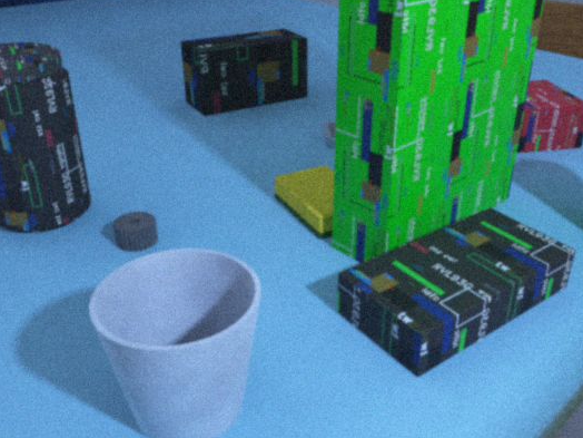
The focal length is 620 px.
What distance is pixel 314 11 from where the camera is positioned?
4.657 feet

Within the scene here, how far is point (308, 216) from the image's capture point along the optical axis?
0.564 meters

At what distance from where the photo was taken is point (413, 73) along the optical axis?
434mm

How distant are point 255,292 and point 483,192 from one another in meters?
0.310

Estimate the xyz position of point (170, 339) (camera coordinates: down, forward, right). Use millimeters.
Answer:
(76, 405, -76)

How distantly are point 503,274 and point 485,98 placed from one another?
6.34 inches

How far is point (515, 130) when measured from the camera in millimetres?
578

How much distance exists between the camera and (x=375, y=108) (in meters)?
0.451

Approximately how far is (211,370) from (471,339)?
0.194 metres

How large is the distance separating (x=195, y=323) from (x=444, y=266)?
0.601 ft

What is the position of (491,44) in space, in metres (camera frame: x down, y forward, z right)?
(-0.142, 0.491, 0.162)

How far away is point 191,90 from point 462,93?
451 mm

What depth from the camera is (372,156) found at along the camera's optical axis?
0.470 meters

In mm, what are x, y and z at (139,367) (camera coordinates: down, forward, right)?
(75, 322, -76)

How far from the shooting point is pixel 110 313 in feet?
1.192

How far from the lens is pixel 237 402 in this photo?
0.370m

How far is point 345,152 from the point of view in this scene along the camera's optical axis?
1.609 ft
